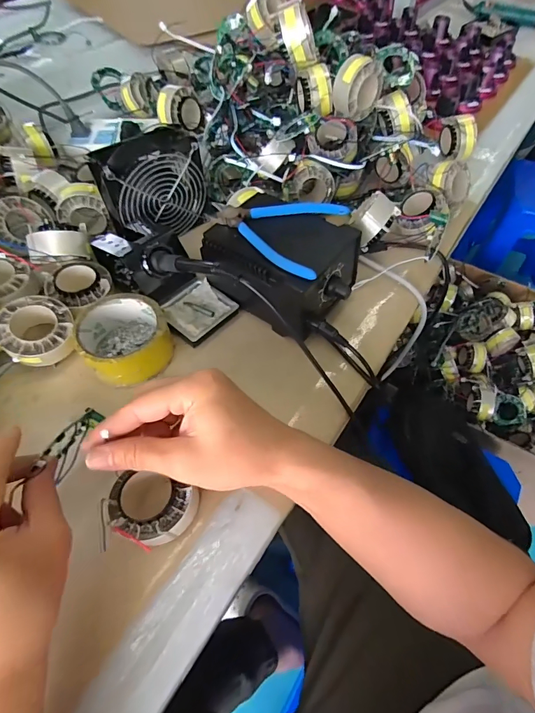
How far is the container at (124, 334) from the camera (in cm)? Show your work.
Edge pixels: (75, 340), (173, 340)
Real size across the view ≈ 10.2 cm
Size in pixels = 173 - 75 = 98 px
Focal length ≈ 380 px
Distance from the camera = focal length × real size / size in pixels = 380 × 10.2 / 98 = 39.6 cm
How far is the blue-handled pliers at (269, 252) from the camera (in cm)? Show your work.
Edge pixels: (217, 214), (350, 214)
Real size across the view ≈ 14.0 cm
Size in pixels = 350 - 217 = 133 px
Distance from the camera = focal length × real size / size in pixels = 380 × 14.0 / 133 = 40.0 cm
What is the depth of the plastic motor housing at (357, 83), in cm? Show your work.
Edge pixels: (357, 53), (357, 121)
Real size across the view ≈ 8.8 cm
Size in pixels = 121 - 53 = 68 px
Distance from the camera = focal length × real size / size in pixels = 380 × 8.8 / 68 = 49.2 cm
